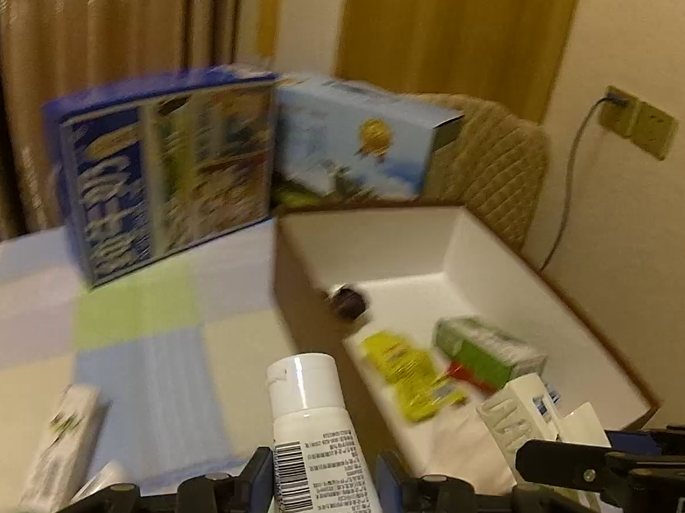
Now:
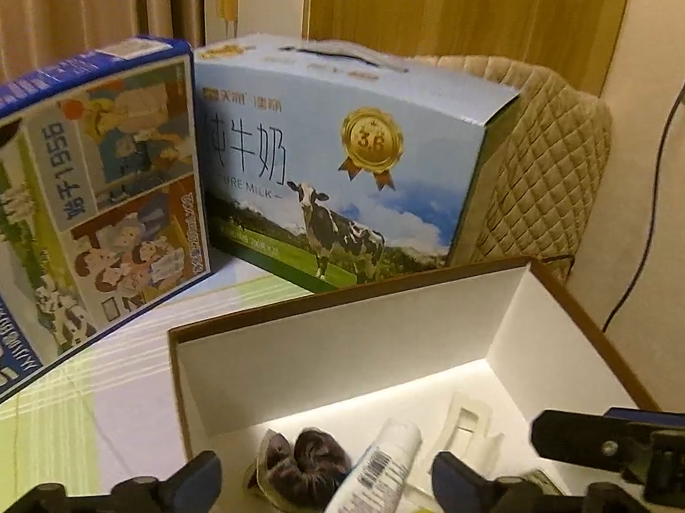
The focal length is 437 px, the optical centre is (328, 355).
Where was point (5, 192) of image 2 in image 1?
[170, 135]
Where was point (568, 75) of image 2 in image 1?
[513, 108]
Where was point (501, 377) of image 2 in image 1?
[452, 283]
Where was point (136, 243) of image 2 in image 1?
[229, 186]
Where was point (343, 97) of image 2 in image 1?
[361, 112]
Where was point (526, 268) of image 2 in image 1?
[461, 209]
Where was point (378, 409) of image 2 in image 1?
[375, 290]
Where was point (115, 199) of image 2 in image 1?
[225, 156]
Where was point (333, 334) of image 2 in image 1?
[354, 229]
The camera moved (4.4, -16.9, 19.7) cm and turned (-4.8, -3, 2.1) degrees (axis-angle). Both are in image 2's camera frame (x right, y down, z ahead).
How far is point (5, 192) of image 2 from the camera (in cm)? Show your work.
In image 1: (170, 135)
Lens distortion: too large to triangulate
Depth ≈ 21.0 cm
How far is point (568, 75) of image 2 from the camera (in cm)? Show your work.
In image 1: (513, 108)
Lens distortion: too large to triangulate
Depth ≈ 46.7 cm
